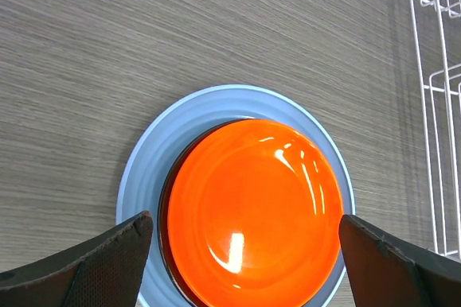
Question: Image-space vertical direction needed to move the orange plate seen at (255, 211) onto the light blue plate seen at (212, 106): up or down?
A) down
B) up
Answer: B

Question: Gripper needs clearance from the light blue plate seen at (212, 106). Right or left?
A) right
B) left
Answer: A

